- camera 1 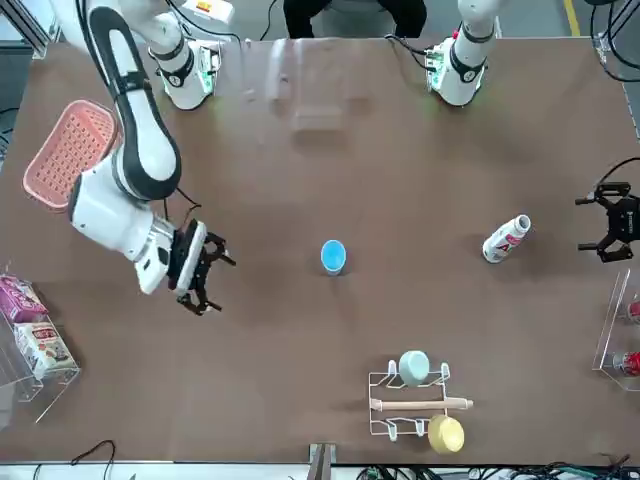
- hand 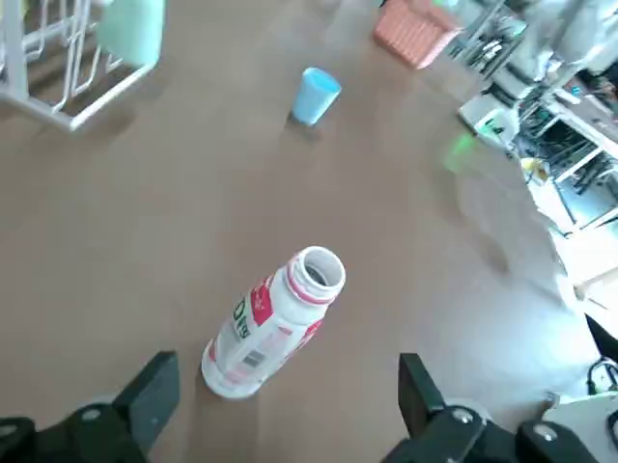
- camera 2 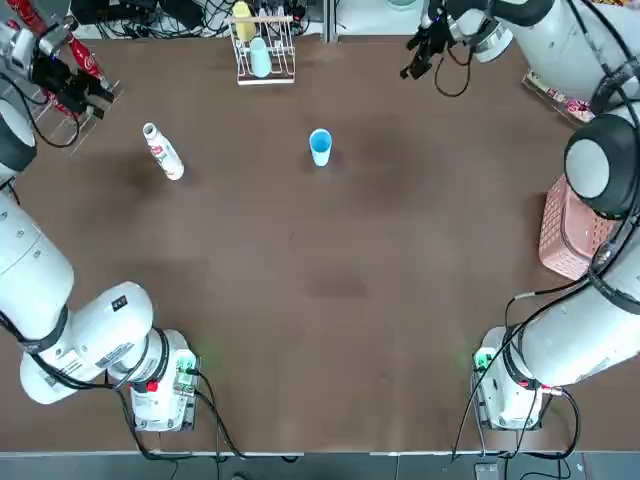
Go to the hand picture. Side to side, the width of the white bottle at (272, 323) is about 59 millimetres.
